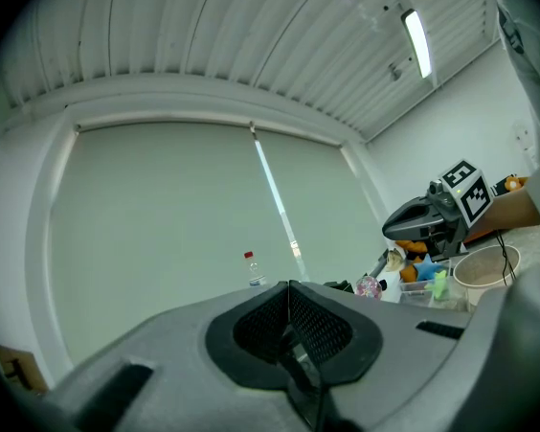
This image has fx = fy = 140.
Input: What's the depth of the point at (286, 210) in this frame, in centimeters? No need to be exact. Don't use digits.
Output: one hundred twenty-five centimetres
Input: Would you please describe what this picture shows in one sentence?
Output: A wide-angle view from a gripper shows a room with pale window blinds and a ribbed white ceiling, with another dark gripper on the right above a cluster of colourful items and a round, light-coloured container.
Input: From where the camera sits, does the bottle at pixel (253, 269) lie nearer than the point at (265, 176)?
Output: yes
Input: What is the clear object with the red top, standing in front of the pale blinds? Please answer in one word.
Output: Bottle
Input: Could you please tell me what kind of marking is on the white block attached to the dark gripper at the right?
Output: It has black-and-white square patterns that look like fiducial markers.
